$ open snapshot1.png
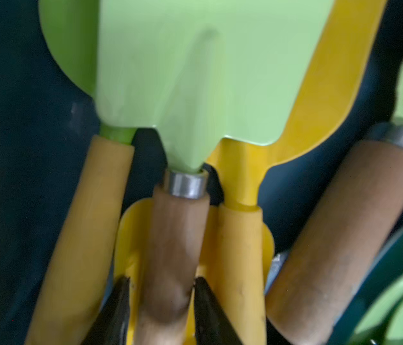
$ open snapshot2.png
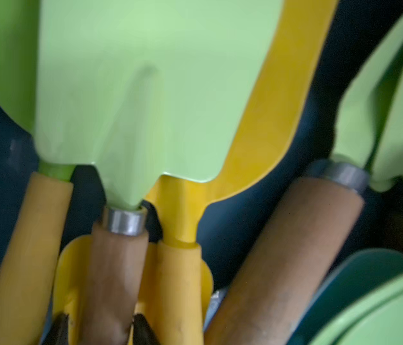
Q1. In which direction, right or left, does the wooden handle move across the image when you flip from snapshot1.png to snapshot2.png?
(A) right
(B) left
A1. B

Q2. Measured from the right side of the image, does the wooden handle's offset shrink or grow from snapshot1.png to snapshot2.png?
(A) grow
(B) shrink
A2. A

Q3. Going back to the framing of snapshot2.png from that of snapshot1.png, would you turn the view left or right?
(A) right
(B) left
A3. A

